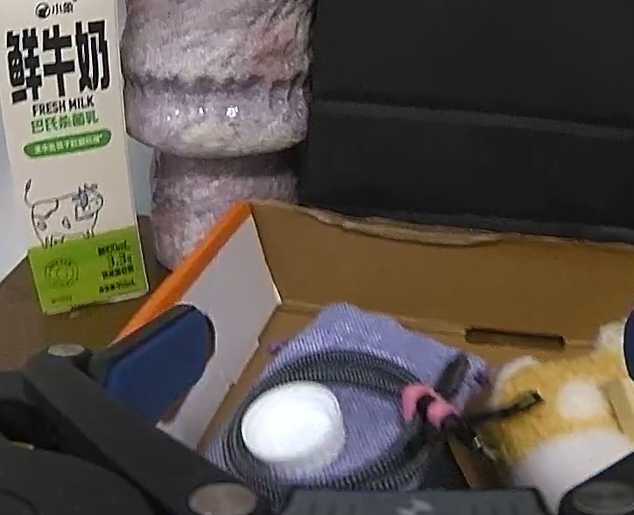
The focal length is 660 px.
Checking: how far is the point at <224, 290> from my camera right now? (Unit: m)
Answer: around 0.331 meters
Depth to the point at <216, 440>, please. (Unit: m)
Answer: around 0.290 meters
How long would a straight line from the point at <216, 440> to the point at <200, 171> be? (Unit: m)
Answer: around 0.166 meters
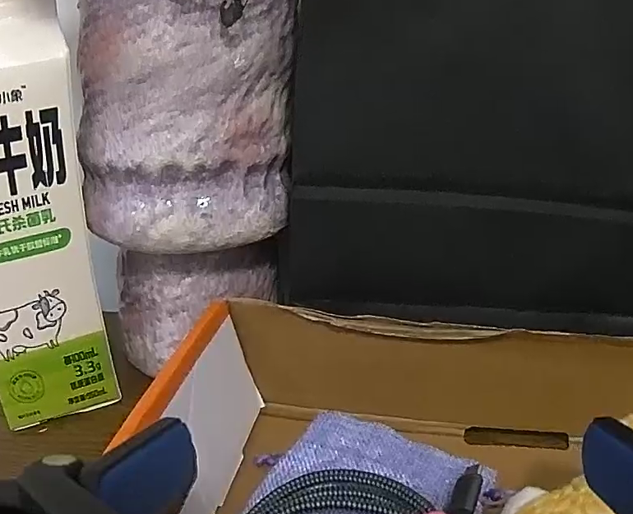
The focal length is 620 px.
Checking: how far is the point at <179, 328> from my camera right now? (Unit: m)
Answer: around 0.342 meters
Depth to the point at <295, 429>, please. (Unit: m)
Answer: around 0.318 meters
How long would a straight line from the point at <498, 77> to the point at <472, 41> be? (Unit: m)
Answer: around 0.022 meters
